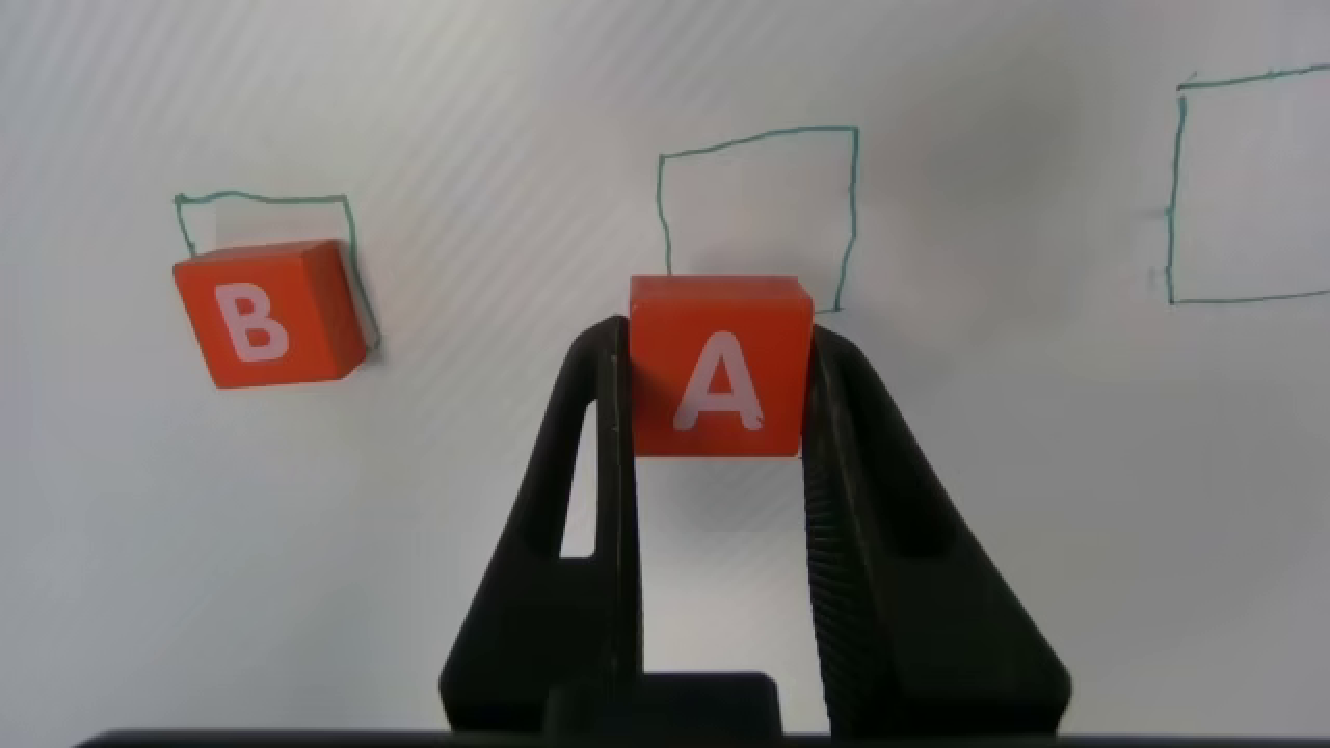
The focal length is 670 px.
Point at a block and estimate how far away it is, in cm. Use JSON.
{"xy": [717, 329], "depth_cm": 10.6}
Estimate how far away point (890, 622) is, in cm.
6.9
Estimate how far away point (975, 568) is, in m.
0.075
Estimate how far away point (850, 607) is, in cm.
7.9
